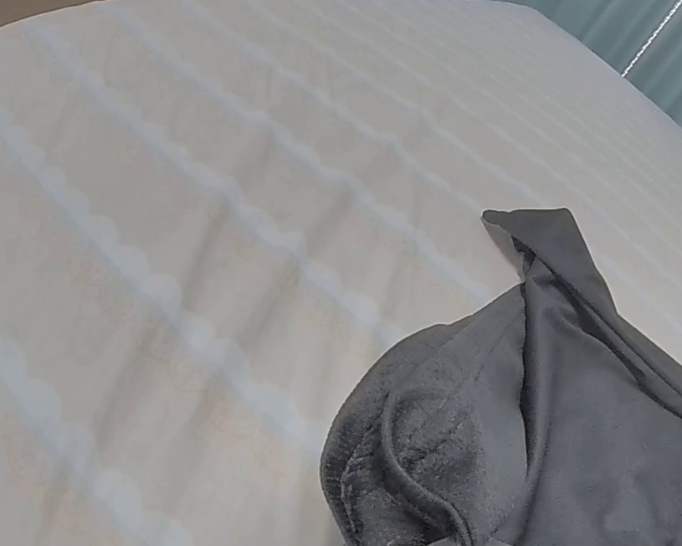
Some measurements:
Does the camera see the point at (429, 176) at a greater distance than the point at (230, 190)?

yep

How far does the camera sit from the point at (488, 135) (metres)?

0.439

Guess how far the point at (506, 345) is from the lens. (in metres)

0.235

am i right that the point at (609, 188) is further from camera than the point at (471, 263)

yep

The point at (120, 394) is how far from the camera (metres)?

0.189

